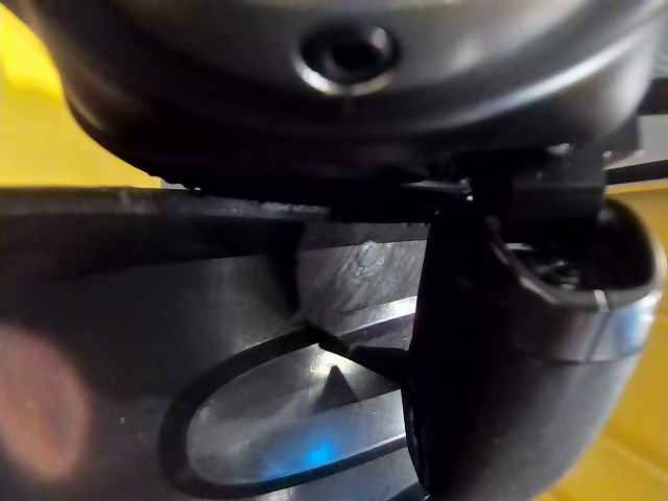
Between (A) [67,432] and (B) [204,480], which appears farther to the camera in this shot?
(B) [204,480]

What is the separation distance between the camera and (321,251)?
0.252ft

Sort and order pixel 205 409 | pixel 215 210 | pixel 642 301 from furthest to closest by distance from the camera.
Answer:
pixel 205 409
pixel 215 210
pixel 642 301

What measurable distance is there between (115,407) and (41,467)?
2.2 centimetres

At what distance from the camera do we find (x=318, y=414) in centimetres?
8.7

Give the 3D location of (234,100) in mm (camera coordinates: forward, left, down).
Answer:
(44, 16, -24)

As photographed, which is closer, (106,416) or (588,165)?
(588,165)

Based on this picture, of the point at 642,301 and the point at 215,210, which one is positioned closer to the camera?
the point at 642,301

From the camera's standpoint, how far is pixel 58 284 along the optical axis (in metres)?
0.065

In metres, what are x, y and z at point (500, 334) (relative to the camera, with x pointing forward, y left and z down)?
(0.048, -0.023, 0.010)

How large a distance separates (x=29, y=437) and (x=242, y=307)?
52 mm

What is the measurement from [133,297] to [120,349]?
0.012 metres

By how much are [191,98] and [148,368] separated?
6.2 centimetres

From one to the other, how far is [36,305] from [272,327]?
0.048 meters

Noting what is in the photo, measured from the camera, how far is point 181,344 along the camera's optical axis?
76 millimetres

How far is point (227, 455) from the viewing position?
0.274ft

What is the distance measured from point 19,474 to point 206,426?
0.043 m

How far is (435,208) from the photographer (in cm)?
6.1

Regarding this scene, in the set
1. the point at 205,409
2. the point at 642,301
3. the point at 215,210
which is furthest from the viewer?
the point at 205,409

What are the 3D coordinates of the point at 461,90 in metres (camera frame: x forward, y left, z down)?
(0.042, -0.015, -0.024)

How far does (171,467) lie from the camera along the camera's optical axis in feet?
0.271

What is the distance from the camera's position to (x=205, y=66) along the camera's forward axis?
41 millimetres

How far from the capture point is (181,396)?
0.247ft
